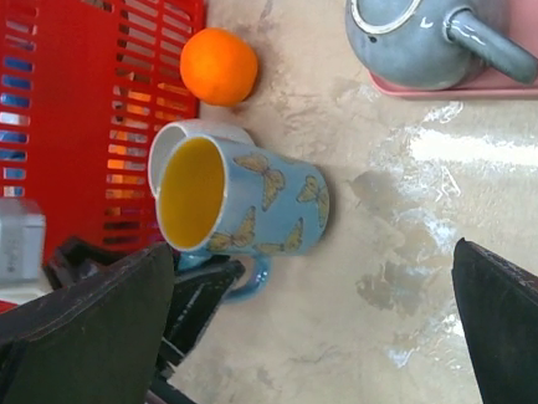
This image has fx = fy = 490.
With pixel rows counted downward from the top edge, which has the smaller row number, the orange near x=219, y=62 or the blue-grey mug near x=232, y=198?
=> The orange.
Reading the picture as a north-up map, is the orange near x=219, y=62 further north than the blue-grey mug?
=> Yes.
